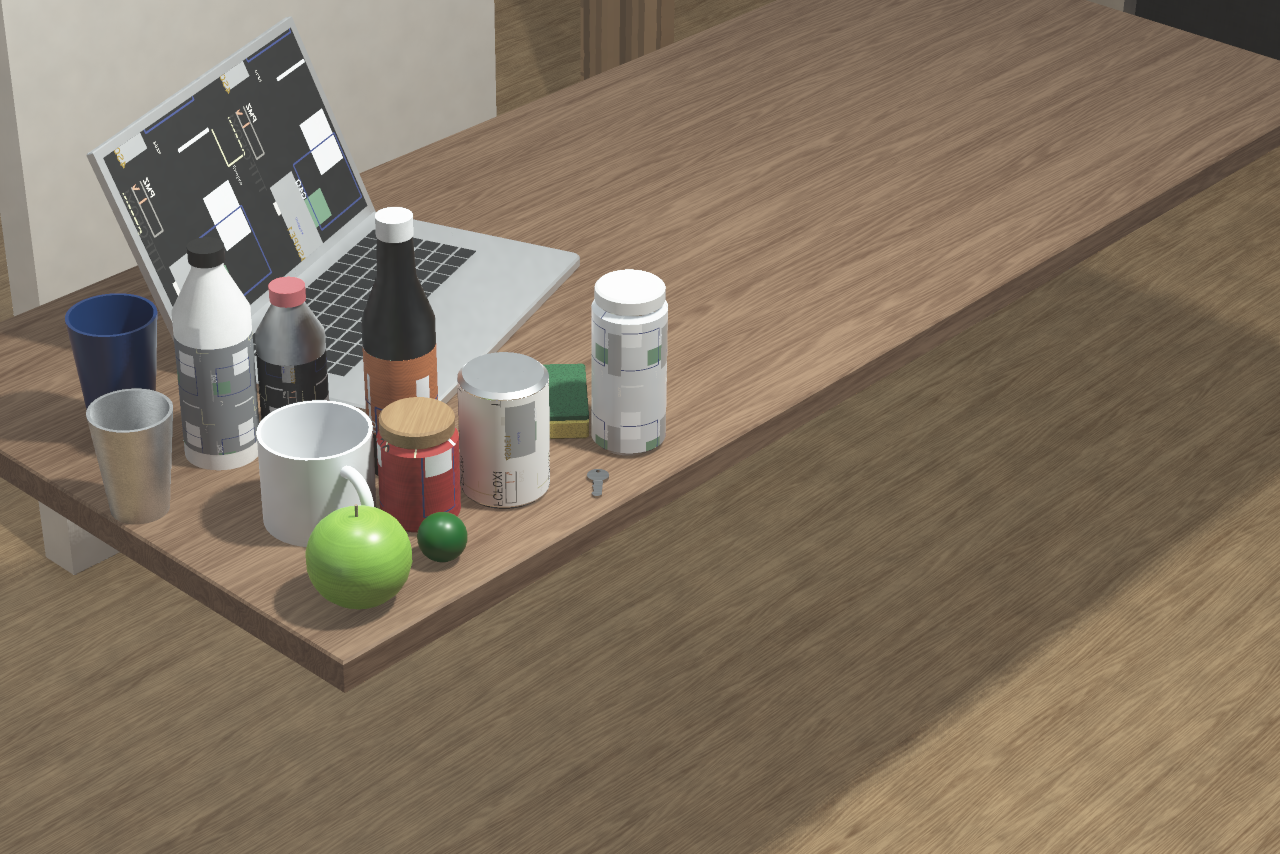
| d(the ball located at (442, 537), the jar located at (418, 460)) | 7 cm |
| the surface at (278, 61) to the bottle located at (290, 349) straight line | 44 cm |
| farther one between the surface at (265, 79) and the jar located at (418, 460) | the surface at (265, 79) |
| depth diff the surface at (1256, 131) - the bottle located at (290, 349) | 64 cm |
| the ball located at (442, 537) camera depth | 198 cm |
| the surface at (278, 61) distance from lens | 241 cm |
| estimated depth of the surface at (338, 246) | 244 cm |
